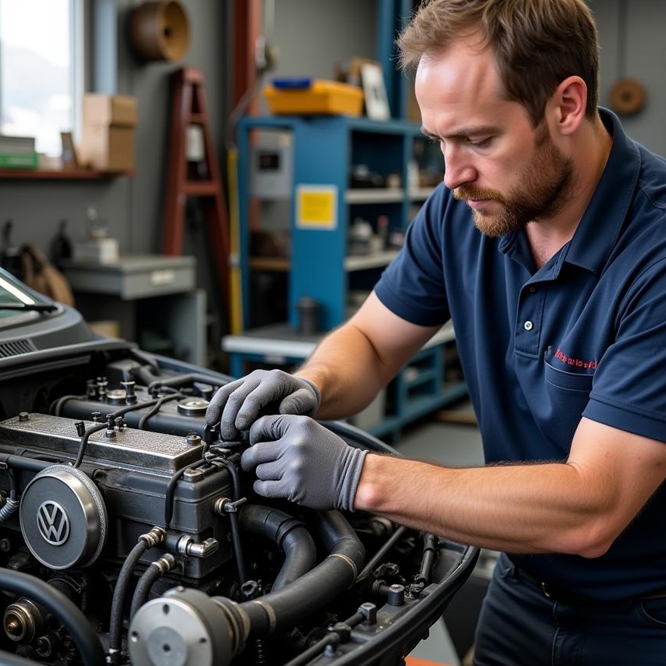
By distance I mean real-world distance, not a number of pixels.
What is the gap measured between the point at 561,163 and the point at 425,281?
47cm

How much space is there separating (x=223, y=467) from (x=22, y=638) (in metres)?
0.36

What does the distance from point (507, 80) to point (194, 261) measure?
4.24 meters

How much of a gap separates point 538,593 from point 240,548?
0.57m

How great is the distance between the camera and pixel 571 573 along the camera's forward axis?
5.00 ft

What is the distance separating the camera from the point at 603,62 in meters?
8.82

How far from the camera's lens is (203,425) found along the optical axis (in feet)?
4.89

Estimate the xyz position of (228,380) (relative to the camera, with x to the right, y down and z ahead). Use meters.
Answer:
(-0.20, 0.09, 1.81)

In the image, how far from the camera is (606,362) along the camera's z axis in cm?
133

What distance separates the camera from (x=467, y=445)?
5.30 m

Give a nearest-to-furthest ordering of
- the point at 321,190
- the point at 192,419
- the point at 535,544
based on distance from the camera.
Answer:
the point at 535,544 < the point at 192,419 < the point at 321,190

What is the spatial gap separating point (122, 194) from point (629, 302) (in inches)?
171

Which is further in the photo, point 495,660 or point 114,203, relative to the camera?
point 114,203

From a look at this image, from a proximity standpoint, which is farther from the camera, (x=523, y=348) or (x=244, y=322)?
(x=244, y=322)

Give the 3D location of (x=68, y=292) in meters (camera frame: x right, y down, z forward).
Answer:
(-1.23, -0.19, 4.35)

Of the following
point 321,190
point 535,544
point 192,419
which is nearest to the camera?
point 535,544

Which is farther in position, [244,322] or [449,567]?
[244,322]

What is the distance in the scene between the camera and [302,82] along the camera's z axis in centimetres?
457

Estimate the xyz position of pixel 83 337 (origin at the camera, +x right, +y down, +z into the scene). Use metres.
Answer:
(-0.49, 0.01, 1.86)

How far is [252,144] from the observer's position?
5354 mm

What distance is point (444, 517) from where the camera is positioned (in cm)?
127

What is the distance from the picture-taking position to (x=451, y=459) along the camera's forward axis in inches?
194

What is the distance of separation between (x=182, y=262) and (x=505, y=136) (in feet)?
12.0
